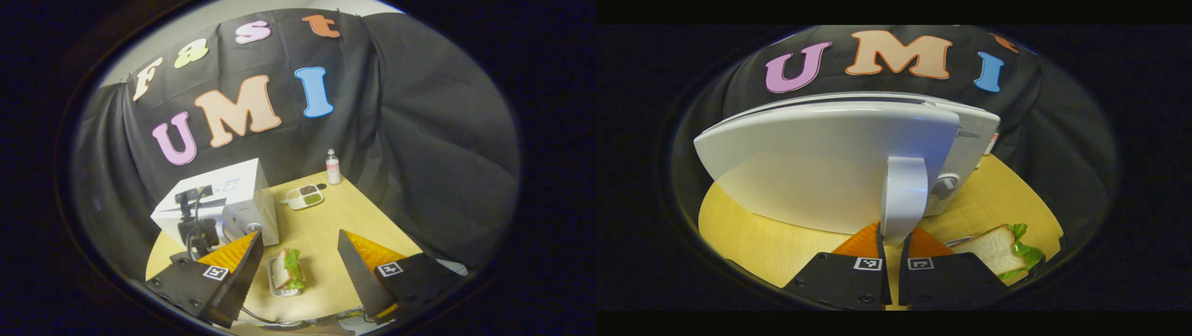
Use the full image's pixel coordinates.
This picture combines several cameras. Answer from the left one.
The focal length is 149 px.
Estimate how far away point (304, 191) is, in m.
0.681
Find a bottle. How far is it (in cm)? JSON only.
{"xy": [332, 166], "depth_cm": 63.4}
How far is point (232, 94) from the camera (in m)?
0.534
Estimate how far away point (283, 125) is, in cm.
65.6
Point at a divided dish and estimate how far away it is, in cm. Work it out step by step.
Position in the image: (304, 196)
Endpoints: (285, 203), (320, 191)
Apparent span = sqrt((320 - 285)^2 + (203 - 191)^2) = 37 px
Physical span: about 16.3 cm
Distance from the camera = focal length * physical span / apparent span = 149 * 16.3 / 37 = 65.6 cm
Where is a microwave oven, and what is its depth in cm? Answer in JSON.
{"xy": [232, 196], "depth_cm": 33.8}
